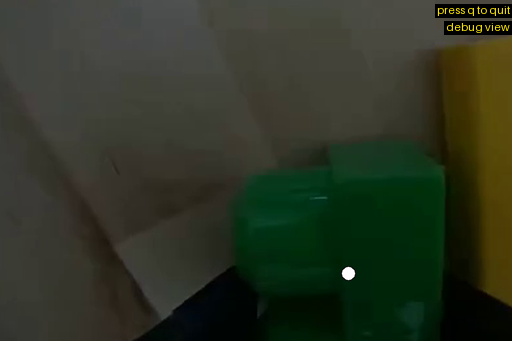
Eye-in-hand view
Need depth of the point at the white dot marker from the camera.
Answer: 7.8 cm
